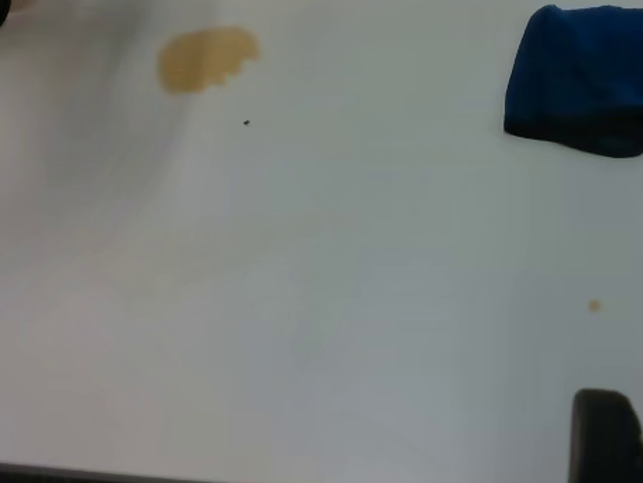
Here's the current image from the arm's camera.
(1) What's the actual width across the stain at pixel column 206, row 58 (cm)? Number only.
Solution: 7.2
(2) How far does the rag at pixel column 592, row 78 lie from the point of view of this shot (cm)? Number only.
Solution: 60.0
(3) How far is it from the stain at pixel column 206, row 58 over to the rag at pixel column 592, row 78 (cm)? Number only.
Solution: 27.7
